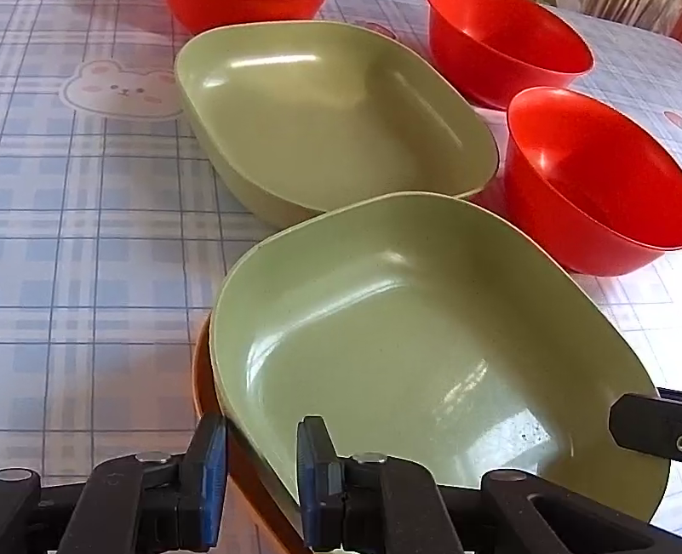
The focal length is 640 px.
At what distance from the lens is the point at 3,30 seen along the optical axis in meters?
0.310

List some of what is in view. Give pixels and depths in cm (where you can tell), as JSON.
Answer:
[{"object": "green plate", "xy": [407, 350], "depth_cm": 21.9}, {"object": "orange plate", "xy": [262, 503]}]

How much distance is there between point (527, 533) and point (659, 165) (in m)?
0.293

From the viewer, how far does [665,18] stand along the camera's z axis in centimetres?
70.0

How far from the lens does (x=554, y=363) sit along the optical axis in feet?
0.728

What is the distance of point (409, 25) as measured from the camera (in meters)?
0.423

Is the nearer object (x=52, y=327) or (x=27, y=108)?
(x=52, y=327)

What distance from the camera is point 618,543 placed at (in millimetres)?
76

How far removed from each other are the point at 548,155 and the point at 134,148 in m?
0.213

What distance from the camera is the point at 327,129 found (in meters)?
0.316

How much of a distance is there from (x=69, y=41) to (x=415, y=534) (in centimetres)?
33.1

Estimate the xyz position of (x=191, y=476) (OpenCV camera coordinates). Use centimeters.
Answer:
(-2.4, 3.3, 9.9)

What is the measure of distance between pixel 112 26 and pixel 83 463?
261 millimetres

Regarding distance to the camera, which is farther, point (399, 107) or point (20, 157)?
point (399, 107)

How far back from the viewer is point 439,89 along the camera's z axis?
1.046ft

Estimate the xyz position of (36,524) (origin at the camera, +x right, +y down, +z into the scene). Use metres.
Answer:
(-0.042, 0.036, 0.079)

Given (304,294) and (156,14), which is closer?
(304,294)

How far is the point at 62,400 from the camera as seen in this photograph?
190 millimetres
